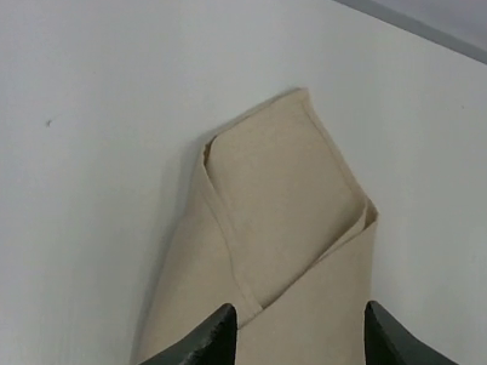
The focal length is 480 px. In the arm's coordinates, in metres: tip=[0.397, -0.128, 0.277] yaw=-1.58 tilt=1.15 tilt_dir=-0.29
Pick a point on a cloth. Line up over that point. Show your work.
Cloth: pixel (274, 237)
Going straight down, the gripper lands at: (122, 327)
Gap right in the image ≈ 0.133 m
Gap up in the image ≈ 0.086 m
Image right, in the arm's axes = (cos(yaw), sin(yaw)) = (cos(-1.58), sin(-1.58)) = (-0.009, -1.000)
Image up, in the arm's axes = (-sin(yaw), cos(yaw)) = (1.000, -0.009)
Move = gap right × image right + gap up × image up = 0.133 × (-0.009, -1.000) + 0.086 × (1.000, -0.009) = (0.085, -0.134) m
Goal = tip + move = (0.397, -0.128) + (0.085, -0.134) = (0.482, -0.262) m
Distance to move = √(0.085² + (-0.134)²) = 0.159 m
Lined up before the move (within 0.02 m)? 0.159 ≥ 0.02, so no
